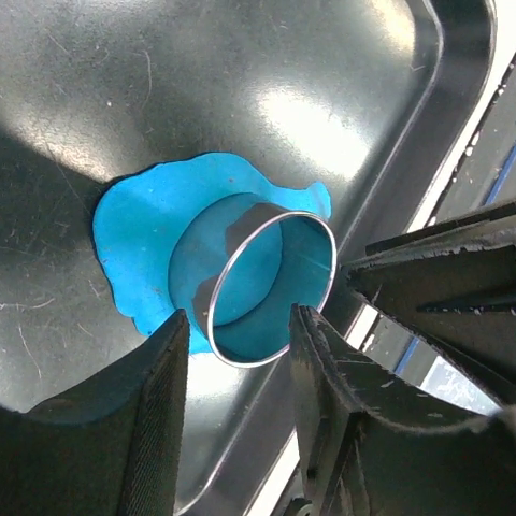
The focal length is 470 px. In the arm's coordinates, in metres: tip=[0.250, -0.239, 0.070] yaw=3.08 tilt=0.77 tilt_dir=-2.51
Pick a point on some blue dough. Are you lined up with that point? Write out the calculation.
Blue dough: at (148, 209)
Going straight down, the gripper lands at: (197, 283)
Gap right in the image ~ -0.005 m
Gap up in the image ~ 0.023 m
Image right, in the arm's axes = (cos(yaw), sin(yaw)) = (cos(3.08), sin(3.08)) = (-0.998, 0.062)
Image up, in the arm's axes = (-sin(yaw), cos(yaw)) = (-0.062, -0.998)
Move = gap right * image right + gap up * image up = -0.005 * (-0.998, 0.062) + 0.023 * (-0.062, -0.998) = (0.004, -0.023) m
New position = tip + move = (0.250, -0.239) + (0.004, -0.023) = (0.254, -0.262) m
Length of the move = sqrt(0.004**2 + (-0.023)**2) = 0.023 m
Lined up (within 0.02 m)? 0.023 >= 0.02, so no
